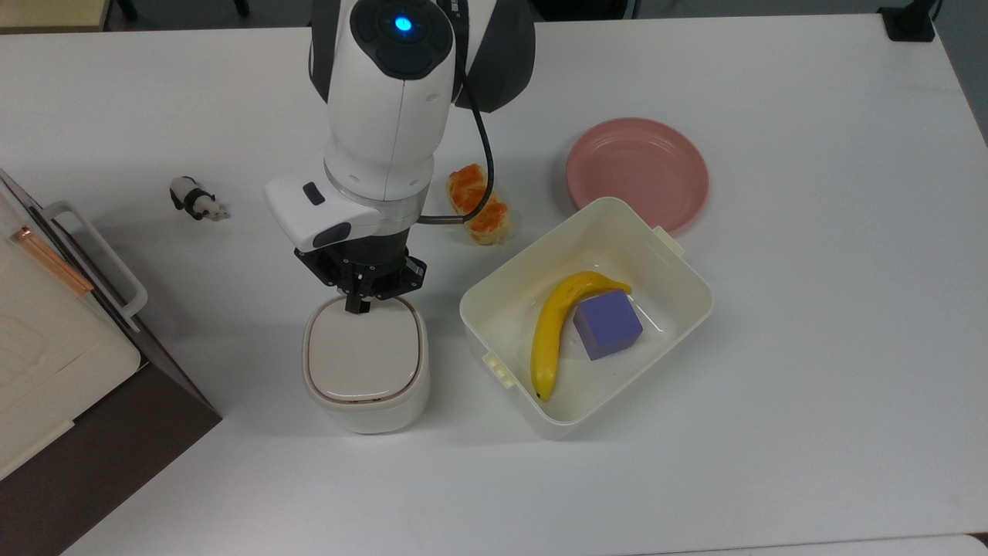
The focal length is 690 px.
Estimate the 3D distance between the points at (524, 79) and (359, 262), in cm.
21.3
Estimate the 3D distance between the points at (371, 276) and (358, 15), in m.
0.270
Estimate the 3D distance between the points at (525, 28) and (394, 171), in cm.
15.9
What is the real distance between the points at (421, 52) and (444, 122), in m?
0.063
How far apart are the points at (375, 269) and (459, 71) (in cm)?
20.4
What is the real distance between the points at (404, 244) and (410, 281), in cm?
5.7
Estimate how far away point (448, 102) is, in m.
0.487
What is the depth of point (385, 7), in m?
0.452
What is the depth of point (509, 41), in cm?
53.8
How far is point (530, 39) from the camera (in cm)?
55.3
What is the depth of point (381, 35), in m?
0.442
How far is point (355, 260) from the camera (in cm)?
60.8
